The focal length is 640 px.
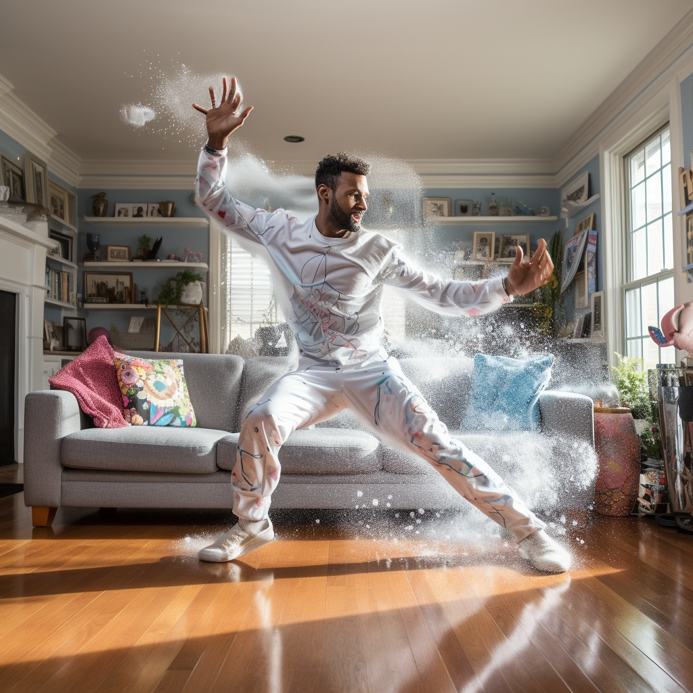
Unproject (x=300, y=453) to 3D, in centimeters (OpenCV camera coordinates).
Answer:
(-19, 45, 267)

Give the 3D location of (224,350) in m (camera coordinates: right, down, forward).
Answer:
(-1.23, 0.04, 6.40)

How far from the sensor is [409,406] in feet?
6.44

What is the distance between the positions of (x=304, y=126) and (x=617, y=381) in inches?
132

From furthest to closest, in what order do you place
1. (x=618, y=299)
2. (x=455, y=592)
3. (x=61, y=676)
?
(x=618, y=299) > (x=455, y=592) > (x=61, y=676)

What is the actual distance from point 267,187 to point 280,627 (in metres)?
5.20

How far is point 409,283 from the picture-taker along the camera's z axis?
86.7 inches

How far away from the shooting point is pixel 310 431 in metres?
2.88

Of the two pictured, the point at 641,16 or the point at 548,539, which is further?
the point at 641,16

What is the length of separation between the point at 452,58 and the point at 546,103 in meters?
1.08

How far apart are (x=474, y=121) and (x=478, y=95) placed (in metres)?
0.46

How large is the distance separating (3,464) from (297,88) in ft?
11.8

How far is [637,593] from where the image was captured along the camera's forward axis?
1.78m

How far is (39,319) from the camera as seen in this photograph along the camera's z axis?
17.4ft

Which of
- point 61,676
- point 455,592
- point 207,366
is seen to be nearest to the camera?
point 61,676

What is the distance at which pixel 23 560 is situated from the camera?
2.15 m

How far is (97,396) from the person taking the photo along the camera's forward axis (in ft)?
9.61

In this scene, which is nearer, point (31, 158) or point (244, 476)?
point (244, 476)

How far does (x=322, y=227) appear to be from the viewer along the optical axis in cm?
212

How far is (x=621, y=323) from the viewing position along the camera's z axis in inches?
197

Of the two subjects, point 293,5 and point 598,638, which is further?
point 293,5

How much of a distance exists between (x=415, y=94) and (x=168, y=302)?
300 cm

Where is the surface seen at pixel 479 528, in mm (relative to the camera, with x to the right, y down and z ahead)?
(544, 743, 2605)
